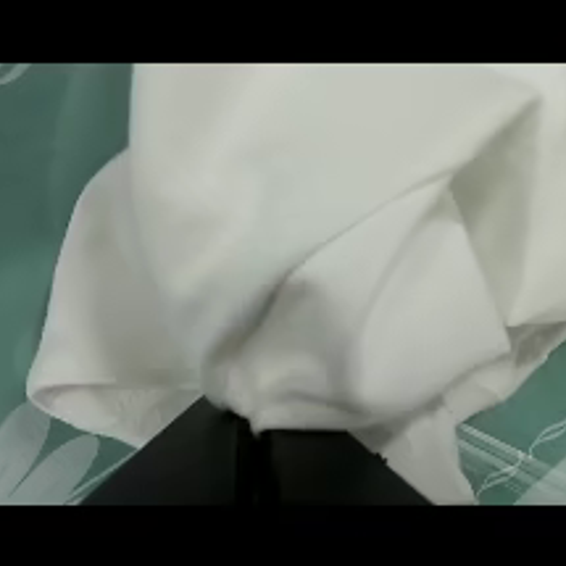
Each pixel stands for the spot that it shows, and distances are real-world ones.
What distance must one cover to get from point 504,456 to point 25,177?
224 millimetres

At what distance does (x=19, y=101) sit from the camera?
0.16 m

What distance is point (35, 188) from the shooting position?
0.532ft

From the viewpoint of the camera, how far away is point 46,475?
0.582ft

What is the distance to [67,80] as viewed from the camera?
161mm

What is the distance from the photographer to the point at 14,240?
0.16m

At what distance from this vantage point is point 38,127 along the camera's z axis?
0.16 meters

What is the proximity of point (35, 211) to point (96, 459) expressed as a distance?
7.4 cm

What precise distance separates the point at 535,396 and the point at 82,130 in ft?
0.72

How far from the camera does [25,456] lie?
17.3 centimetres

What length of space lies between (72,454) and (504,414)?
7.08 inches

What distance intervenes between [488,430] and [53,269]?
19.0 cm

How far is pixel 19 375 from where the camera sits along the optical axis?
0.17 metres

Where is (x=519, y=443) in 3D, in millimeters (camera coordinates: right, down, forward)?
(104, 71, 280)

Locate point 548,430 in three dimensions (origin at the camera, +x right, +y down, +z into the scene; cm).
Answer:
(12.0, 6.7, 28.9)

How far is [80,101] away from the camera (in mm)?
164

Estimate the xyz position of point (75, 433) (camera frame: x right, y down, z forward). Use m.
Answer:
(-0.060, 0.043, 0.179)
